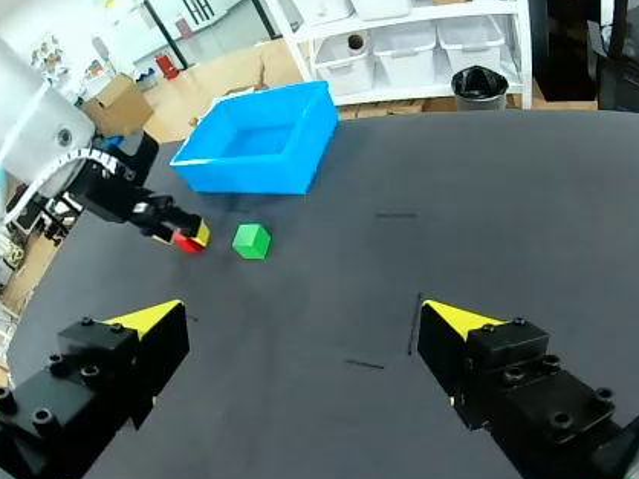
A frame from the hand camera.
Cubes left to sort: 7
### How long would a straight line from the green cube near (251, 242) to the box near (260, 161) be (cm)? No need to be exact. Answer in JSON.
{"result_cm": 10}

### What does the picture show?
A dark tabletop with a blue bin, a green cube and a robot arm gripping a red object, seen from above another gripper's jaws.

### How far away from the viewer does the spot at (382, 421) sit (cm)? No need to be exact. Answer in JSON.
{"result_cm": 23}

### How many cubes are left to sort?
There are 7 cubes left to sort.

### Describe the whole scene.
A white and black robot arm reaches in from the left over a dark table, holding a red object near a green cube and a blue bin. Two black jaws with yellow pads frame the bottom of the view. Behind the table are a white shelf with plastic containers, a cardboard box and a small bin with a black liner.

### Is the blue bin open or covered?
Open at the top

